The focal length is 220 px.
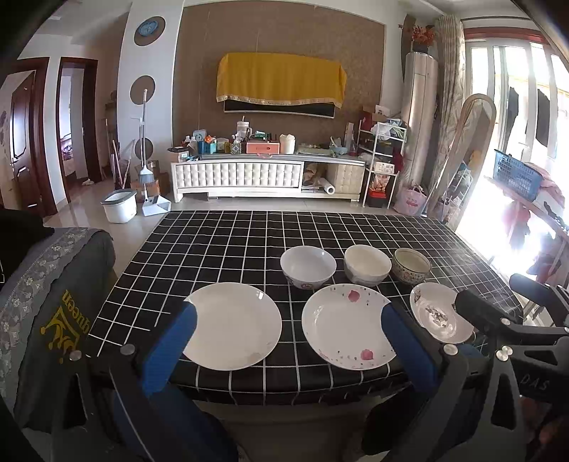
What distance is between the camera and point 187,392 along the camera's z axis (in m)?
0.251

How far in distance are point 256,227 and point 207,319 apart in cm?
35.7

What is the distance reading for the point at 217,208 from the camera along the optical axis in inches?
68.15

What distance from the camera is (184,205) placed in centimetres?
174.6

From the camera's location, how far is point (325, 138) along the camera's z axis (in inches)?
77.94

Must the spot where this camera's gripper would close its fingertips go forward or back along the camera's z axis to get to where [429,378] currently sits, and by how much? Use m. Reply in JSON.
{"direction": "back", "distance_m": 0.077}

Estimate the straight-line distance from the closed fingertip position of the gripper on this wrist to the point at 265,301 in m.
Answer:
0.261

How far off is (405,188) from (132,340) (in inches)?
88.63

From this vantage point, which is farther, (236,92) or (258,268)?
(236,92)

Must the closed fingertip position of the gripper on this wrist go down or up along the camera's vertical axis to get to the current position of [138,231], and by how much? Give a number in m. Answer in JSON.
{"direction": "up", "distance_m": 0.085}

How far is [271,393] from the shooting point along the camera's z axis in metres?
0.260

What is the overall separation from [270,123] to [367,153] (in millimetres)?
959

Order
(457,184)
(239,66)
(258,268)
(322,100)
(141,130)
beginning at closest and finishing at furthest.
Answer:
(258,268) < (141,130) < (239,66) < (322,100) < (457,184)

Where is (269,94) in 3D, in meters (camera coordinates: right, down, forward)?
(-0.164, -1.284, 1.636)

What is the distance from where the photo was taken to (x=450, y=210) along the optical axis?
2.017 metres

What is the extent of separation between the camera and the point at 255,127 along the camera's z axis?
1849 mm

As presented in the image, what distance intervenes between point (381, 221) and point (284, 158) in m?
1.197

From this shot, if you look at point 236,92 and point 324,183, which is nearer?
point 236,92

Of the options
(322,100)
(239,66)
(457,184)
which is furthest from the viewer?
(457,184)

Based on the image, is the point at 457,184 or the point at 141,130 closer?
the point at 141,130

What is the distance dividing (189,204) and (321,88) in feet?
5.225

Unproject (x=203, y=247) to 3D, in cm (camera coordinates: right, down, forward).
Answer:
(-21.8, 2.3, 53.9)

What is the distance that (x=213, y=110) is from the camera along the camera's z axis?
1709mm

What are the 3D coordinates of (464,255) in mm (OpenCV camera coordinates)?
(650, 61, 604)

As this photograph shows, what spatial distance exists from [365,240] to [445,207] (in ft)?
6.657

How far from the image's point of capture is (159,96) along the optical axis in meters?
1.513

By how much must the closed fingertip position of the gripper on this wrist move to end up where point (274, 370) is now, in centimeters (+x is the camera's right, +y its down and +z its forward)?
(-2.0, 16.5, 15.5)
